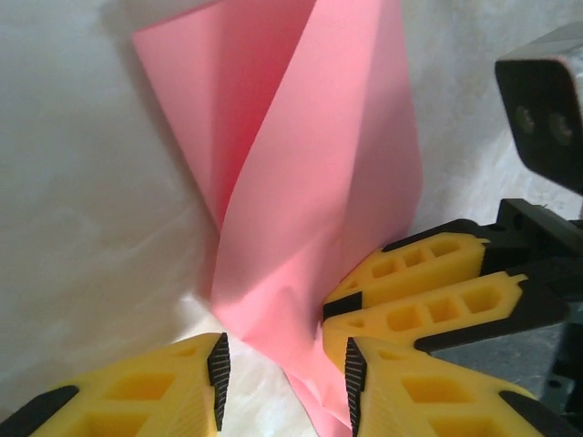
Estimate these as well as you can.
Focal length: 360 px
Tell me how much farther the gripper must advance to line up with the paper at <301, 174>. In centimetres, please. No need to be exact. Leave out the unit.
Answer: 4
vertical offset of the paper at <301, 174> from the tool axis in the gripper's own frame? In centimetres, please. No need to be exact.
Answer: up 4
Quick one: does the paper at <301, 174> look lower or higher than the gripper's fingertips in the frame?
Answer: higher
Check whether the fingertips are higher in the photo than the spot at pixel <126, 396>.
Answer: yes
